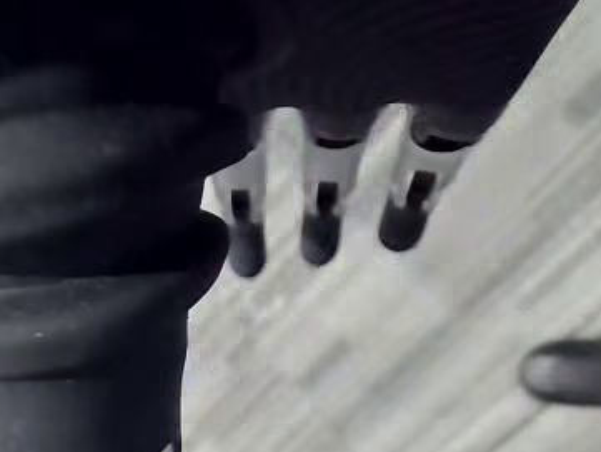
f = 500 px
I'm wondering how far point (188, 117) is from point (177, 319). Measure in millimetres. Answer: roughly 25 millimetres
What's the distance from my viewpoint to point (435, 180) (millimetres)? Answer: roughly 154 millimetres
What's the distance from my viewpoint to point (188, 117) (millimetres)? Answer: roughly 52 millimetres
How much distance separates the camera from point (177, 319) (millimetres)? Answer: roughly 62 millimetres
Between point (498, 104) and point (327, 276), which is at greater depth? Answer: point (327, 276)
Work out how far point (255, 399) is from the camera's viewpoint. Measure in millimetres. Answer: roughly 667 millimetres
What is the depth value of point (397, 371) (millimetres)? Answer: roughly 592 millimetres
